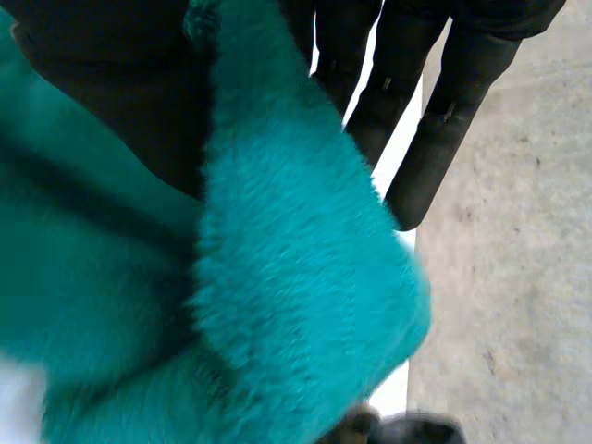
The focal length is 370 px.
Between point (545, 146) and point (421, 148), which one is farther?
point (545, 146)

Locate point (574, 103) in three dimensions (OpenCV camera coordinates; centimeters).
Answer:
(39.8, -16.4, 50.9)

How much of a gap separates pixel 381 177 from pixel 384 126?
31.0 centimetres

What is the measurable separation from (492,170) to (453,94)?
487 mm

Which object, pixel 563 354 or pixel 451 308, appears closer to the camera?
pixel 563 354

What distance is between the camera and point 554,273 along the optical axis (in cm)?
47.0

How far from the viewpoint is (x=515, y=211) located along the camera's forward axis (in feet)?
1.69

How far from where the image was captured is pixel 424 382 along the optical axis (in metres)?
0.52

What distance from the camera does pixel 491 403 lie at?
46.9 cm

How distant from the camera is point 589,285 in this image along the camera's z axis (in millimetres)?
447

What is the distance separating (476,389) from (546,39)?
528 mm

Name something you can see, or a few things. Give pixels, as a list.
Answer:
- teal cloth (296,277)

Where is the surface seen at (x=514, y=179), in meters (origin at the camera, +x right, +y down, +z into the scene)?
(0.322, -0.057, 0.525)

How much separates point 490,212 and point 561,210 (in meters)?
0.08

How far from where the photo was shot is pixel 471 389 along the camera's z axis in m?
0.49

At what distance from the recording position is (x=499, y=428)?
1.501 ft

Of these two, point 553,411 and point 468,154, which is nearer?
point 553,411

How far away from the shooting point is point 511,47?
0.11m
